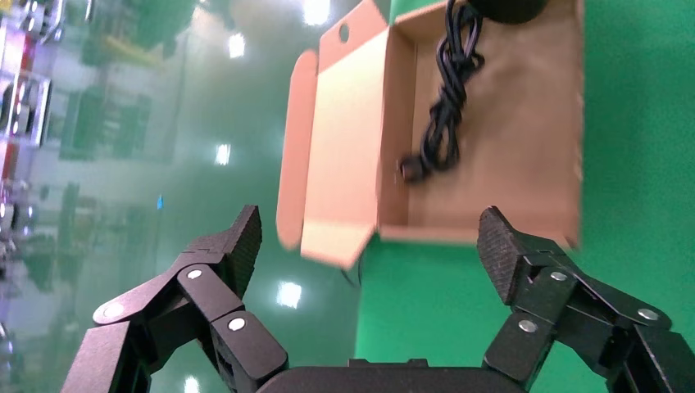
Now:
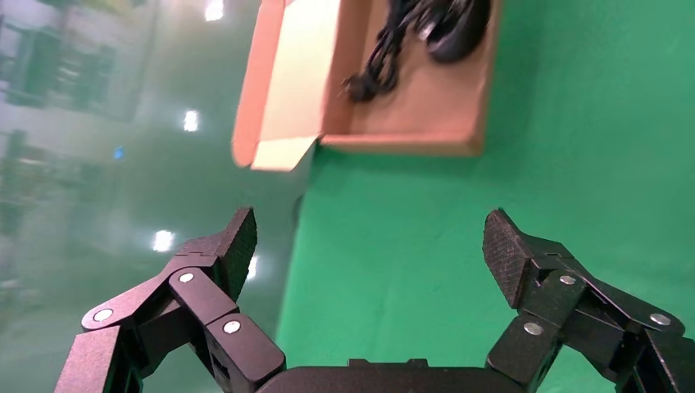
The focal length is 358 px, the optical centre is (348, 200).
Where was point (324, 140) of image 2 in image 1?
[381, 231]
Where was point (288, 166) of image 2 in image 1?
[342, 255]
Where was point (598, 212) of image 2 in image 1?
out of view
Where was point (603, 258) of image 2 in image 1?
out of view
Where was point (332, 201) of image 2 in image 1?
[394, 290]
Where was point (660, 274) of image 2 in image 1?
out of view
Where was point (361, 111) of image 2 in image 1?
[417, 194]
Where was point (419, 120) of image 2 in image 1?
[489, 201]
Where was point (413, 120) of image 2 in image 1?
[482, 201]
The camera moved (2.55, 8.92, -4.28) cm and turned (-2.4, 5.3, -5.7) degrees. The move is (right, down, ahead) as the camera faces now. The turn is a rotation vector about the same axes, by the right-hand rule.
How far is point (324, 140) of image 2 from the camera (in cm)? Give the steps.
Match in image 1: (381, 231)
Lens distortion: small
Corrected for the turn = (381, 231) rotated by (2.4, -5.3, 5.7) degrees = (345, 217)
Disparity in y = 217 − 140 = 77 px
Pixels from centre = 217 − 200 = 17 px
Depth = (focal length × move down − pixels from centre × move ahead) ÷ disparity = (358 × 8.92 − 17 × (-4.28)) ÷ 77 = (3193.36 − (-72.76)) ÷ 77 = 3266.12 ÷ 77 = 42.4 cm
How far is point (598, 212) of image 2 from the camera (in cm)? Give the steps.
Match in image 1: out of view, so can't triangulate
Depth by eye ≈ 31.3 cm
